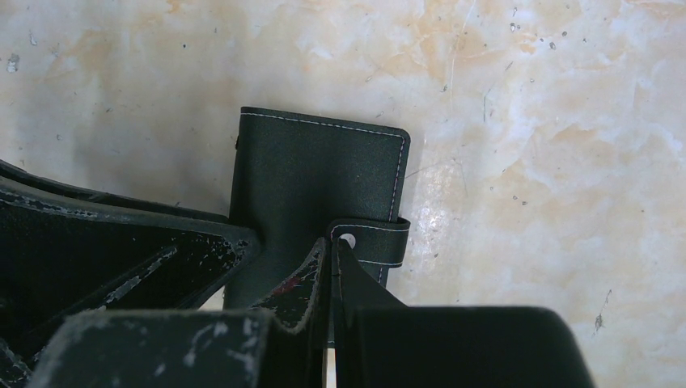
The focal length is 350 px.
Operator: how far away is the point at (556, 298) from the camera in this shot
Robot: 17.9 cm
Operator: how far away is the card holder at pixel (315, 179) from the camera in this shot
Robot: 16.1 cm
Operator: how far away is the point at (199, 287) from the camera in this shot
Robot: 13.3 cm
